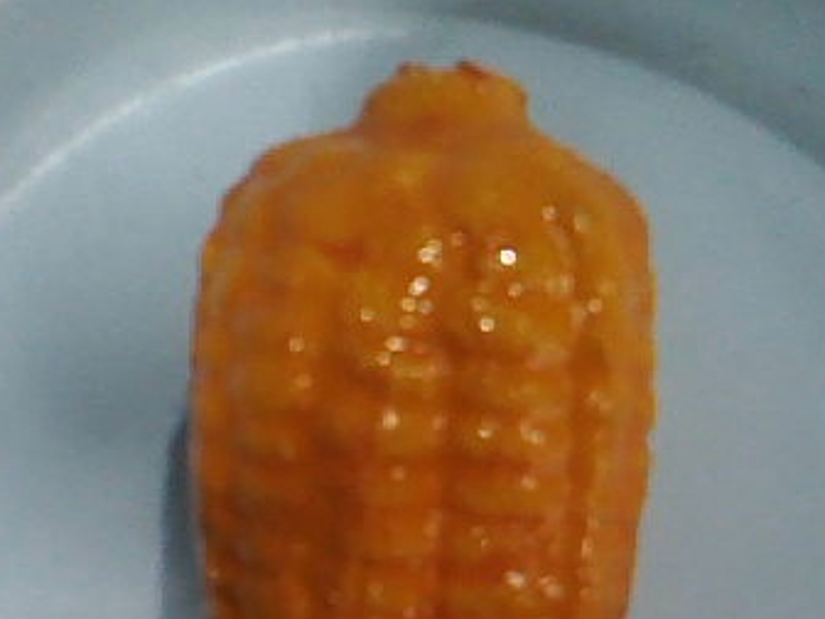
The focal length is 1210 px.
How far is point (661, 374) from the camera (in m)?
0.15
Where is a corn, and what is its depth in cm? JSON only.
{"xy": [421, 394], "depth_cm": 9.8}
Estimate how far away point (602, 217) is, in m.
0.10
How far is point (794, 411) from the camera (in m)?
0.15
